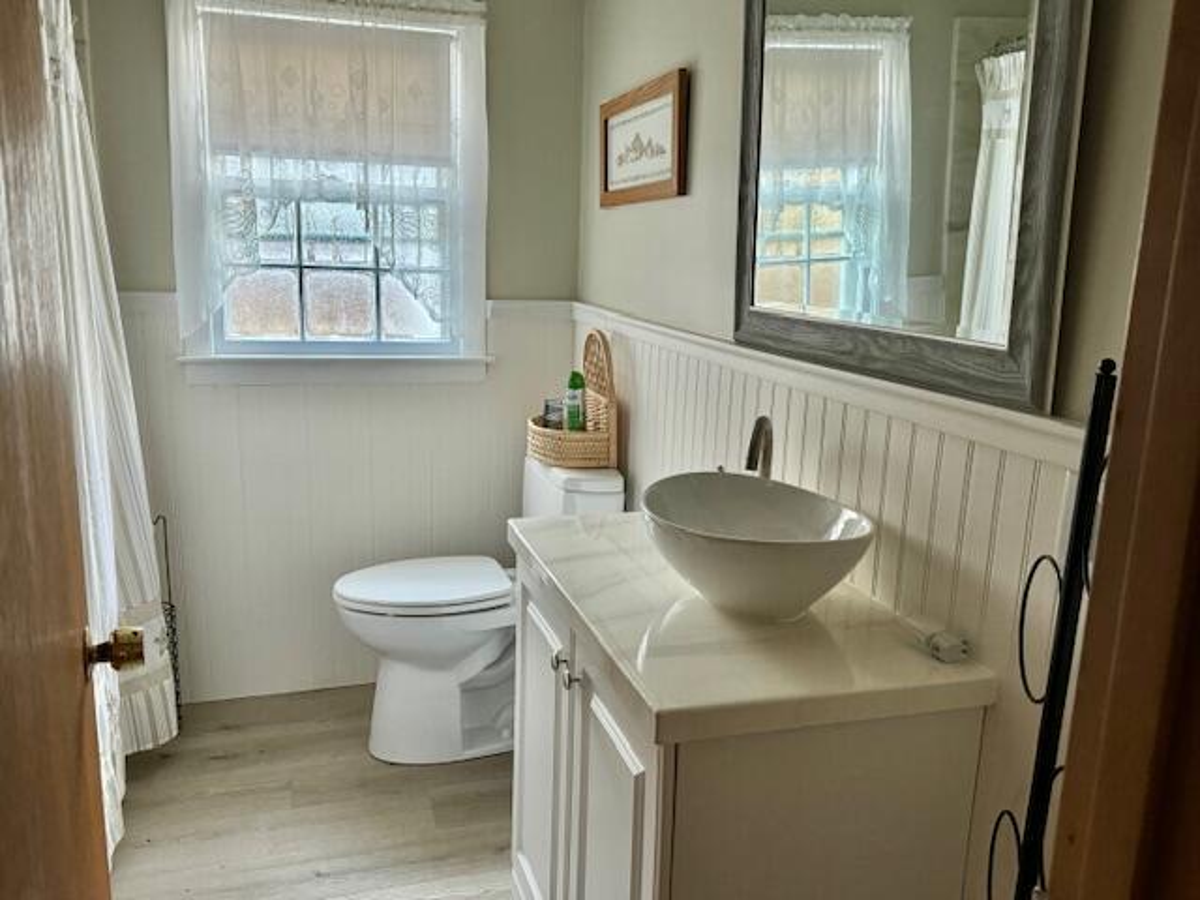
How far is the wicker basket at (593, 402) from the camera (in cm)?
275.8
